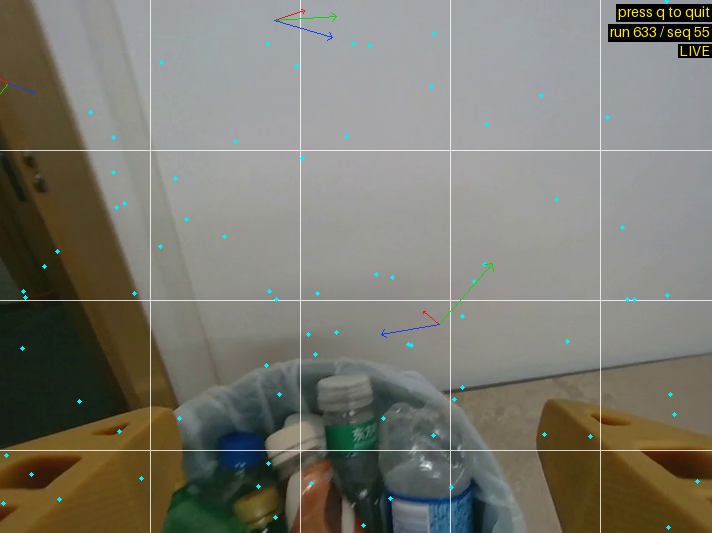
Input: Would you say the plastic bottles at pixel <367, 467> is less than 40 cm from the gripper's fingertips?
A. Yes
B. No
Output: A
